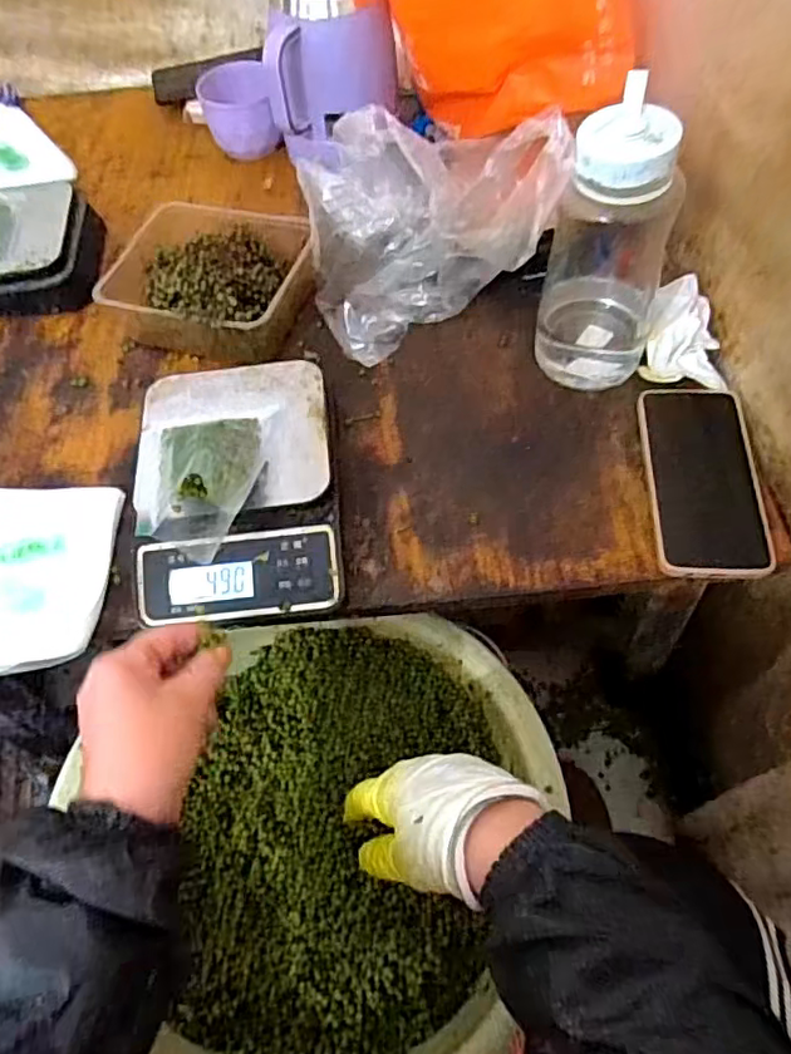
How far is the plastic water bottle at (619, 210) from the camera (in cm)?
54.3
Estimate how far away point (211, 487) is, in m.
0.473
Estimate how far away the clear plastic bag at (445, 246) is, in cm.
56.0
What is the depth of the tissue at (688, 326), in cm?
59.7
